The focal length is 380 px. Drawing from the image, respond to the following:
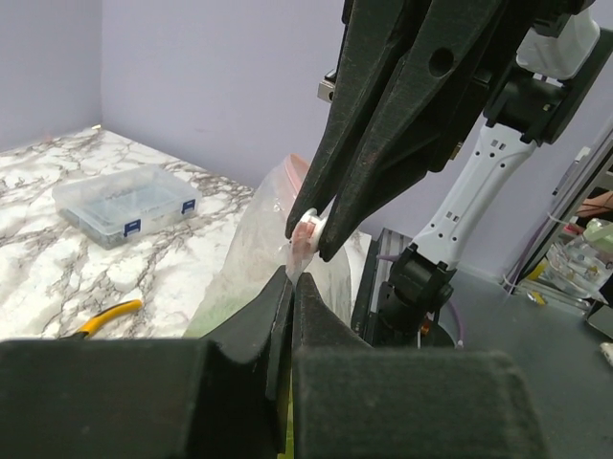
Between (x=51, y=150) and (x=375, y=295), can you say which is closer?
(x=375, y=295)

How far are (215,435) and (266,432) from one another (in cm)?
2.8

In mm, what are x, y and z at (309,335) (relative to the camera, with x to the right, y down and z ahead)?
(0, 22, 83)

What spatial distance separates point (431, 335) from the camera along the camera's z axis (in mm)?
622

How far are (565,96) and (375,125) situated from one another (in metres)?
0.40

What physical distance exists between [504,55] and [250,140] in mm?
746

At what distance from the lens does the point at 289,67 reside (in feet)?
2.51

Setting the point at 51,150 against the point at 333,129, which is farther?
the point at 51,150

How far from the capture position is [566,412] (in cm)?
55.8

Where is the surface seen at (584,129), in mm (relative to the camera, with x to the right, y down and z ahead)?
(503, -191, 677)

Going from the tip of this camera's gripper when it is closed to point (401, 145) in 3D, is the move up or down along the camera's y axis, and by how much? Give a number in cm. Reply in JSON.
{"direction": "up", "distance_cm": 5.5}

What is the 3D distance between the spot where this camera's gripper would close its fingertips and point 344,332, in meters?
0.07

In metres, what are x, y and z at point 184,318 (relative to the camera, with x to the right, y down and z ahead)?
(-0.166, 0.113, 0.499)

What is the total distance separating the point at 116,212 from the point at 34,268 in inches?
5.44

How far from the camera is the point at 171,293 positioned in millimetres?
530

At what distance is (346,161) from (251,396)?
10.8 cm

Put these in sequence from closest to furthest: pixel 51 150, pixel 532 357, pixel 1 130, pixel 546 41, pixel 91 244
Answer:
pixel 546 41 < pixel 91 244 < pixel 532 357 < pixel 1 130 < pixel 51 150

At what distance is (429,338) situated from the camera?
61.4 centimetres

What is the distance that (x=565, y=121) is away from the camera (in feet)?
1.41

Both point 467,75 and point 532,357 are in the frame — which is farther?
point 532,357

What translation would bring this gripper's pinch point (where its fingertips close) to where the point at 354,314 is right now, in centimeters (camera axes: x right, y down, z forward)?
(8.1, 11.2, 46.2)

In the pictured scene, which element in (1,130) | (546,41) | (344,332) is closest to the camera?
(344,332)

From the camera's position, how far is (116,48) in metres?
0.83

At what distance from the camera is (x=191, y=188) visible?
695mm

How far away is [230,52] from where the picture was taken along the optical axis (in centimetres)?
77.9

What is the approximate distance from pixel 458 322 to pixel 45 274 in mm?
651

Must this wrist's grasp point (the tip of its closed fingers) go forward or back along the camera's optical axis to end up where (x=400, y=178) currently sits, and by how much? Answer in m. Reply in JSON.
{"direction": "forward", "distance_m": 0.024}
